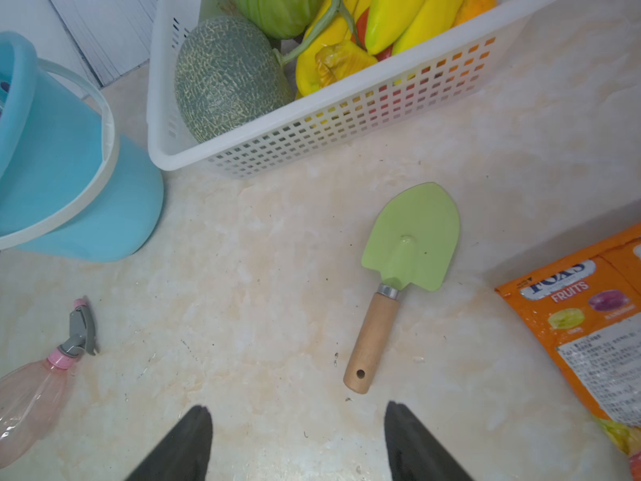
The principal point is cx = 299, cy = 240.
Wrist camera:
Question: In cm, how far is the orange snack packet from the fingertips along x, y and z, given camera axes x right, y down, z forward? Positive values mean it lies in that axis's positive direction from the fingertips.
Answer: (19.1, -2.0, 7.4)

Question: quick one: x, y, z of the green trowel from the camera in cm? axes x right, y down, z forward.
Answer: (10.4, -1.6, 24.0)

